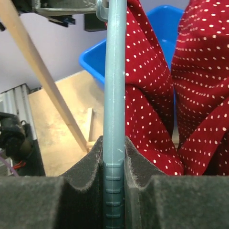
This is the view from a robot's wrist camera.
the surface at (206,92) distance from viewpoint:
0.22 metres
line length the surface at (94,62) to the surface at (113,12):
0.57 metres
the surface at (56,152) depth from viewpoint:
0.60 metres
